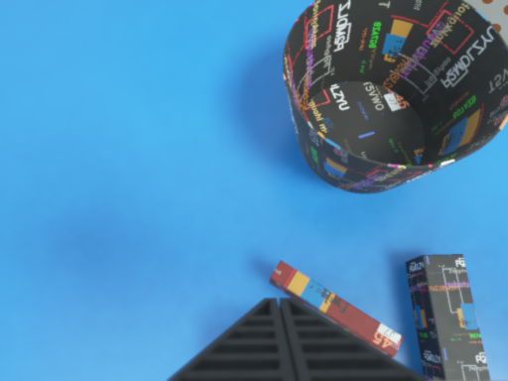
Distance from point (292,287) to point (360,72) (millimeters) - 219 mm
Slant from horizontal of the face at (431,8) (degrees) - 80 deg
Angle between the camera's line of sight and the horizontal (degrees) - 70 deg
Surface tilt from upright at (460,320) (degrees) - 90 deg
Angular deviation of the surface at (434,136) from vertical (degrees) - 11 deg
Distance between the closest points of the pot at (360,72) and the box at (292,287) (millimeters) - 78 mm
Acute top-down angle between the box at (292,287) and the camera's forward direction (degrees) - 53 deg
